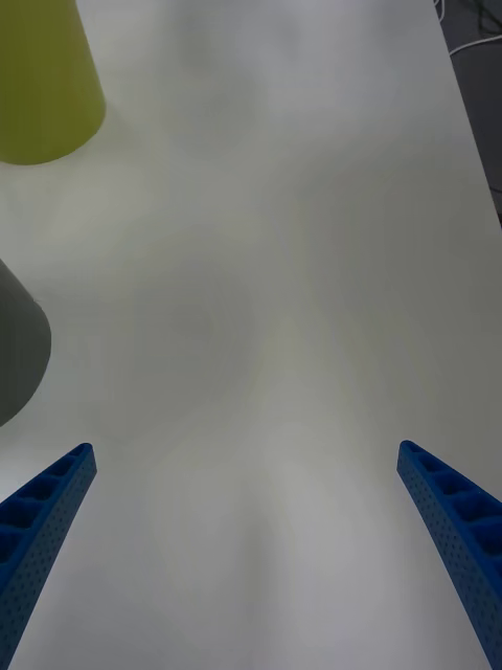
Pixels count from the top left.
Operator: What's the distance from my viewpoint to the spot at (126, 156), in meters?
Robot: 0.470 meters
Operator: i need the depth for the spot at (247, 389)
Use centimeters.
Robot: 35.2 centimeters
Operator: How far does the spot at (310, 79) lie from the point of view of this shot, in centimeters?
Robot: 50.8 centimeters
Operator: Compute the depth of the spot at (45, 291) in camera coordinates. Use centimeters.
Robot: 40.3 centimeters
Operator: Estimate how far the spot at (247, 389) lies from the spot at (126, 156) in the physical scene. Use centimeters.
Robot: 31.2 centimeters
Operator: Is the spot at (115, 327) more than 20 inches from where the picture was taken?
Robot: No
